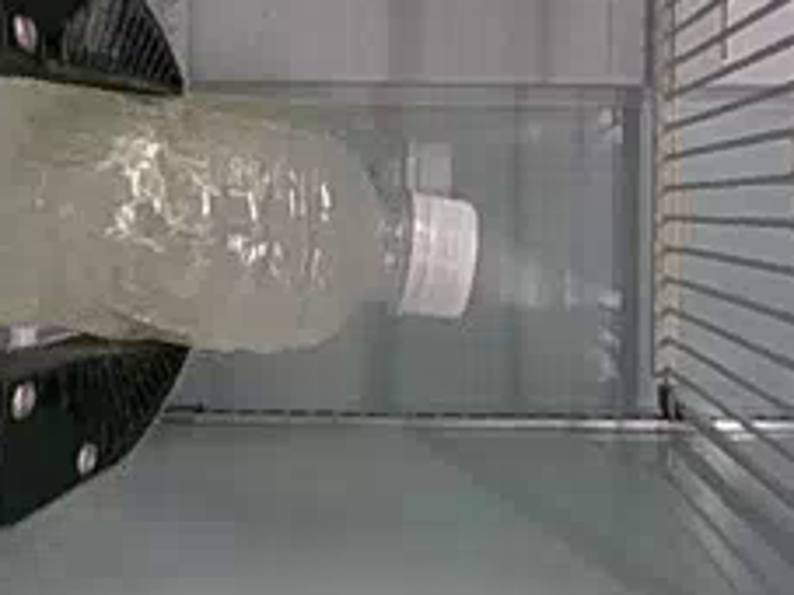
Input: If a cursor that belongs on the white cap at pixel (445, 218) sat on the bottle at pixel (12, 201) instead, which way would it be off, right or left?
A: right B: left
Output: B: left
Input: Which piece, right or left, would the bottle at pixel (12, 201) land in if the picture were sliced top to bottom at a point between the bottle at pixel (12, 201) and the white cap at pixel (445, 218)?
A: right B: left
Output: B: left
